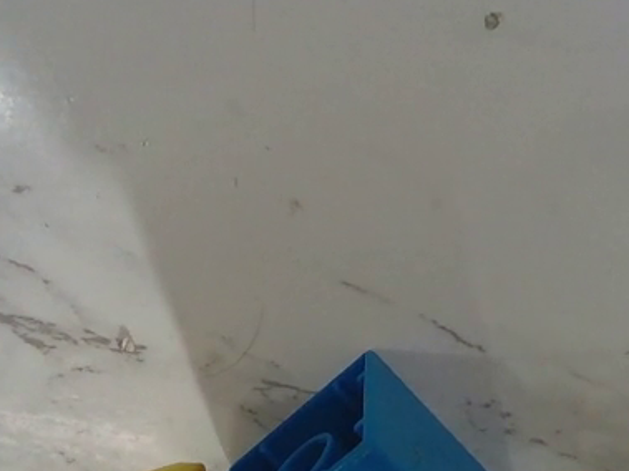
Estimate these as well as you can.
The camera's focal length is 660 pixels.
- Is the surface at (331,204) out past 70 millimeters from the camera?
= yes
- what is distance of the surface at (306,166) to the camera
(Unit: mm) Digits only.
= 99
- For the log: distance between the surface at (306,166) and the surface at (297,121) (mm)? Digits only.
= 7
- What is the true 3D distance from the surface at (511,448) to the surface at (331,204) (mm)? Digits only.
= 50
